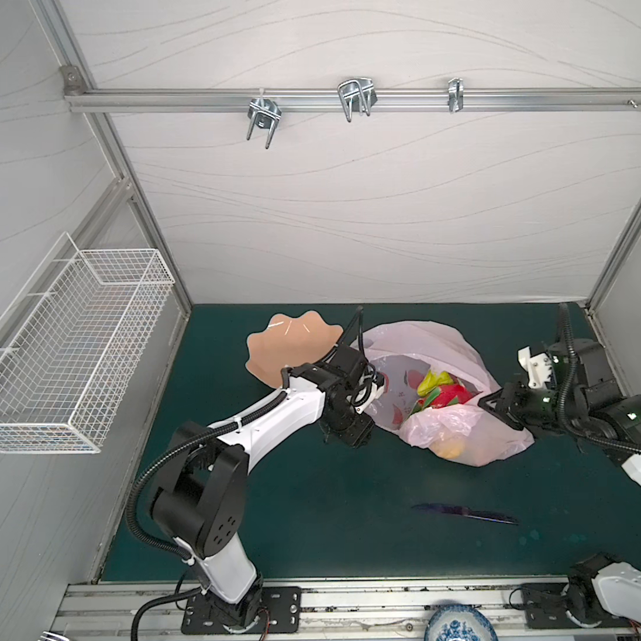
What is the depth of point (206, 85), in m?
0.831
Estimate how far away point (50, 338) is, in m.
0.704
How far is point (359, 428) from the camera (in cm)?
79.9
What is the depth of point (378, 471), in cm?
91.8
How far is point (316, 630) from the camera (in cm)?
74.0
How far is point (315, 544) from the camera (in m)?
0.830
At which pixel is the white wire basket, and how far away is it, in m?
(49, 375), 0.693 m
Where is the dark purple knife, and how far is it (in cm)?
(478, 514), 87.2 cm
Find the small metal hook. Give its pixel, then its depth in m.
(455, 97), 0.809 m
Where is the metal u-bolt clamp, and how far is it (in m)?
(264, 111), 0.808 m
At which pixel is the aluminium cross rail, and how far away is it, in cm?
(335, 97), 68.9 cm
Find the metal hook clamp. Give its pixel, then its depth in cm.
(358, 95), 79.3 cm
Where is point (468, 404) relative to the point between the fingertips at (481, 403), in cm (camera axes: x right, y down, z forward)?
-1.9, 0.2, 1.0
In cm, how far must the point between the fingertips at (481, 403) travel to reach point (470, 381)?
4.5
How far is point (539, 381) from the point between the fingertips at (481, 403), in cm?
11.0
